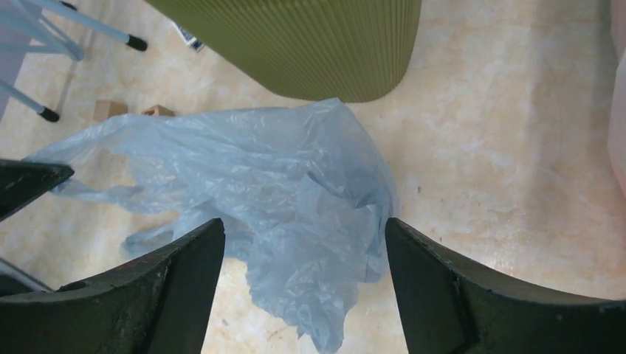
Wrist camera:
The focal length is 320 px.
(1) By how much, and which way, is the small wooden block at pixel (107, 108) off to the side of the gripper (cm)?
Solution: 29.4 left
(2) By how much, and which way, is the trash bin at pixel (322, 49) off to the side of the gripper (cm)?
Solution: 1.2 right
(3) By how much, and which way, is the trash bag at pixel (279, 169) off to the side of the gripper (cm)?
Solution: 2.9 left
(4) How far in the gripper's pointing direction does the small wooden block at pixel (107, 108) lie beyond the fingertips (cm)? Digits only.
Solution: 29.4
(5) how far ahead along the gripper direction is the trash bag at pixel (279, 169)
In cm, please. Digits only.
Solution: 12.8
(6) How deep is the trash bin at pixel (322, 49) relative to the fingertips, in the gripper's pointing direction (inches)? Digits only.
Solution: 6.2
